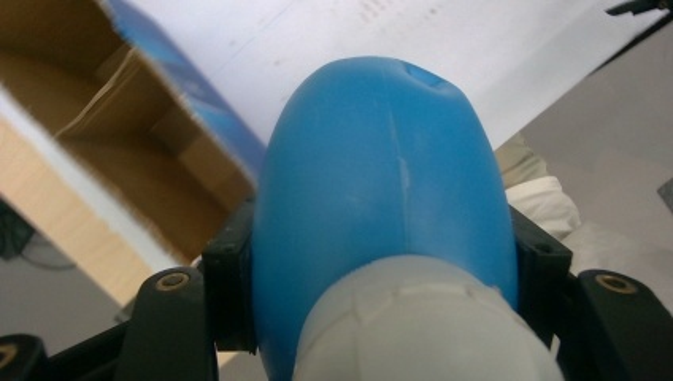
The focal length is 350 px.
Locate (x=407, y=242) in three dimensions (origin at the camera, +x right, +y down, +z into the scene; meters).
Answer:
(0.014, 0.010, 0.068)

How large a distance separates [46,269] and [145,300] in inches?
62.83

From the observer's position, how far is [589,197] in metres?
1.241

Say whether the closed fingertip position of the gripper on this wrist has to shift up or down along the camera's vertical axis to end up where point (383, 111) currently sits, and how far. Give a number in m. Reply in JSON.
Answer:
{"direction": "up", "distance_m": 0.025}

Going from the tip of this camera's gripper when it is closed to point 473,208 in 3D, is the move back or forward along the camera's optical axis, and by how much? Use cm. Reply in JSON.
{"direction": "back", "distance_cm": 4.0}

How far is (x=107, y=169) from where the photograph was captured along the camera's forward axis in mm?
304

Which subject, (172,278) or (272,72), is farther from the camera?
(272,72)

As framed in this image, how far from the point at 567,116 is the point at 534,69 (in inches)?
35.69

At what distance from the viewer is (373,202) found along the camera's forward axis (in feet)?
0.227

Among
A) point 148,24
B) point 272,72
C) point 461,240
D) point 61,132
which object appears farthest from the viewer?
point 272,72

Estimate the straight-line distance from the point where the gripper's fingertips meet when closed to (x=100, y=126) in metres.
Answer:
0.313

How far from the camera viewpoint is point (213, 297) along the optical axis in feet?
0.249

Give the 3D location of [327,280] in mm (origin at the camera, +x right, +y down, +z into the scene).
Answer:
(-2, 18, 68)

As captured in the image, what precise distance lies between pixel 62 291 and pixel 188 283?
1598mm

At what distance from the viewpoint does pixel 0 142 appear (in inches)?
17.50

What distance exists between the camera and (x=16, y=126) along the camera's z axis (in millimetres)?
442

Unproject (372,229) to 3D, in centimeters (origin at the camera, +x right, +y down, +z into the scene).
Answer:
(0.7, 0.8, 6.8)

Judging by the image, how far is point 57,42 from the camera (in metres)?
0.350

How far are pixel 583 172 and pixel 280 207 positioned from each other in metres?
1.452

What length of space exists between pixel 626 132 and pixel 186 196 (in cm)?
144.1

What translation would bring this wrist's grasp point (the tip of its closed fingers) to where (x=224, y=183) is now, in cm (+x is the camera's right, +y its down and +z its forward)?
(-15.7, -1.7, 34.1)

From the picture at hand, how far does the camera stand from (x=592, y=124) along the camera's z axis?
1.181m

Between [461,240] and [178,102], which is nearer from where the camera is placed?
[461,240]

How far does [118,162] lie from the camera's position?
12.83 inches

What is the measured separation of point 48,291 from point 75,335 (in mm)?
200

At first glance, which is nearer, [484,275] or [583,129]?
[484,275]

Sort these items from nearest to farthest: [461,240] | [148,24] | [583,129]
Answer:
[461,240]
[148,24]
[583,129]
